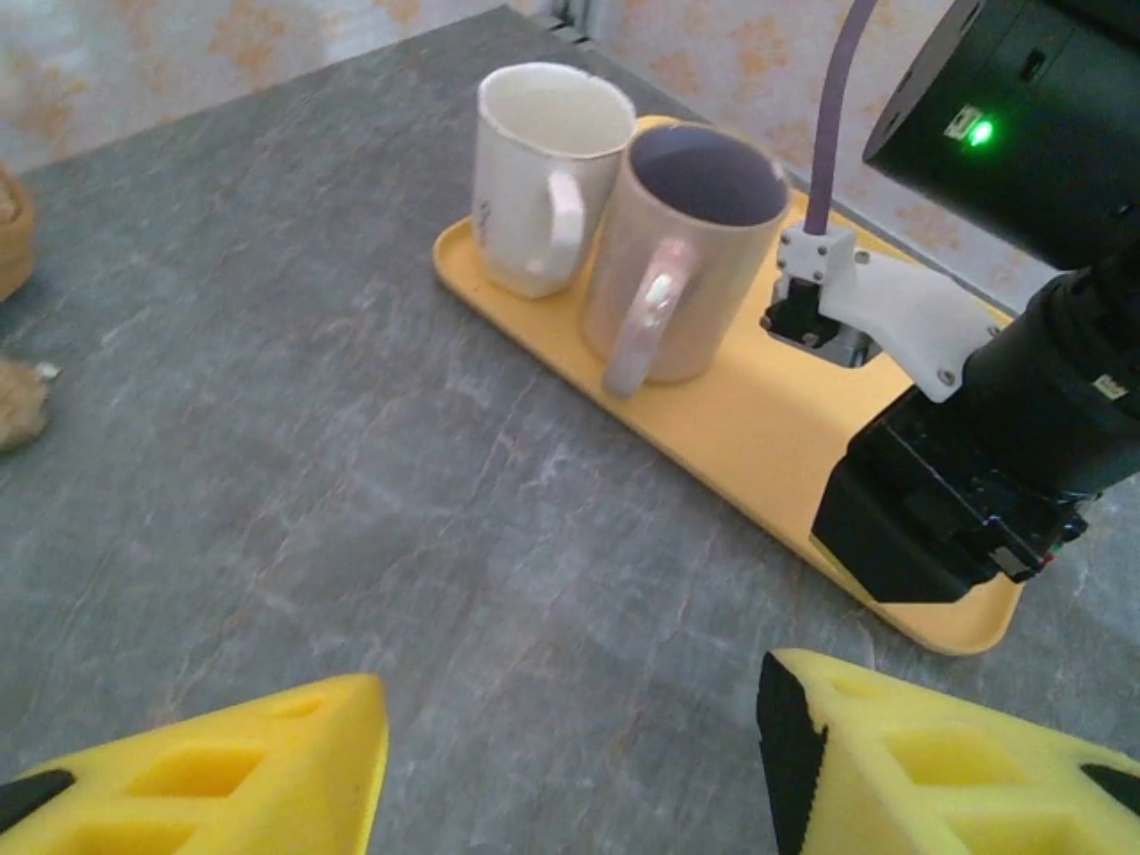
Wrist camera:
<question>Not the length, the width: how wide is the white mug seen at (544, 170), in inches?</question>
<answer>Around 2.8 inches across.</answer>
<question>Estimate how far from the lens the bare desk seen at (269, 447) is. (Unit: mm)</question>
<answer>348 millimeters from the camera.</answer>
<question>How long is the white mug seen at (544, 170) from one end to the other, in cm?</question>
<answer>Somewhere around 11.8 centimeters.</answer>
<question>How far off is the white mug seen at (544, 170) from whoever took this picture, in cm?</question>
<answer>Looks like 34.1 centimeters.</answer>
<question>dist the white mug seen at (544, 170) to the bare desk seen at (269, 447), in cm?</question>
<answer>Best guess: 19.3 centimeters.</answer>
